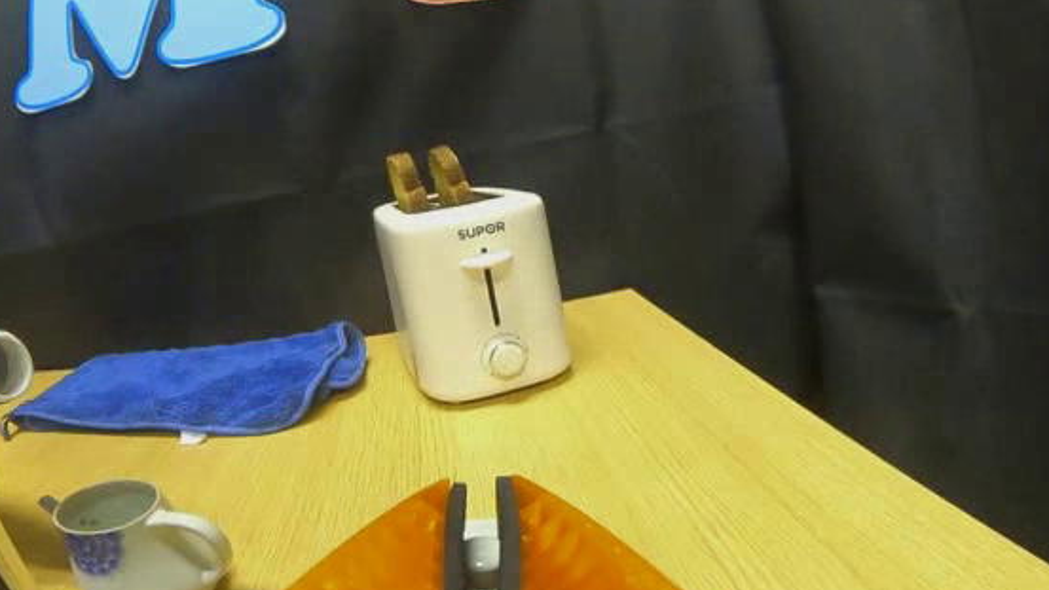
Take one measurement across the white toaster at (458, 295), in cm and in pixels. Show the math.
Physical size ≈ 13.0 cm
Opposite edges: (391, 308), (557, 277)
Size in the image = √((557 − 391)² + (308 − 277)²) = 169 px
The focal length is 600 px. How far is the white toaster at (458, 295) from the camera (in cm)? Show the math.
Distance = focal length × physical size ÷ size in the image = 600 × 13.0 ÷ 169 = 46.2 cm
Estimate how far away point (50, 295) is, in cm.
62.7
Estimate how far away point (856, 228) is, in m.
0.49
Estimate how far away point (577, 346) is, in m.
0.54
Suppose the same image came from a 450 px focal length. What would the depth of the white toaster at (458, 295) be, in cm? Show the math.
Distance = focal length × physical size ÷ size in the image = 450 × 13.0 ÷ 169 = 34.6 cm
